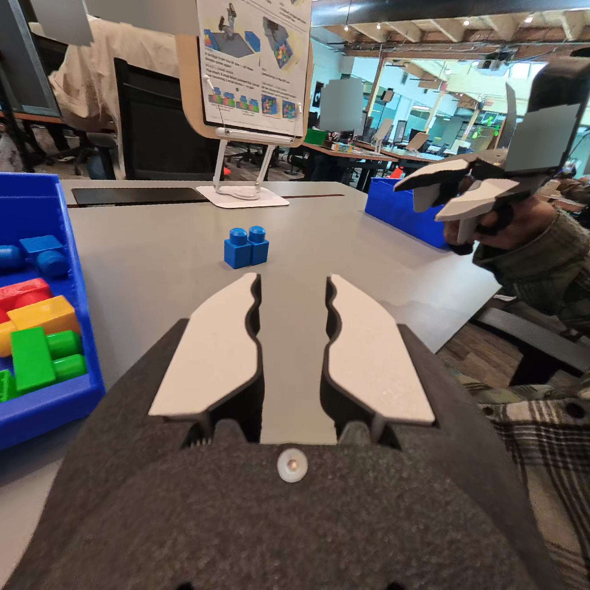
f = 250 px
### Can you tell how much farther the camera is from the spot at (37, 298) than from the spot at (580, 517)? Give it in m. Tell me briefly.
The gap is 0.055 m.

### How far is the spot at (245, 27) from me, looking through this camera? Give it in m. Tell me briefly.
It's about 0.486 m away.

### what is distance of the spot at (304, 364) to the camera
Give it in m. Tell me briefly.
Roughly 0.272 m.

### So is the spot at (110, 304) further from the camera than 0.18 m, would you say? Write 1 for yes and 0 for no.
1

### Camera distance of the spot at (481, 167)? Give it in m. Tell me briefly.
Its depth is about 0.291 m.

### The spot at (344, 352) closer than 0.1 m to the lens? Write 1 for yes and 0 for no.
1

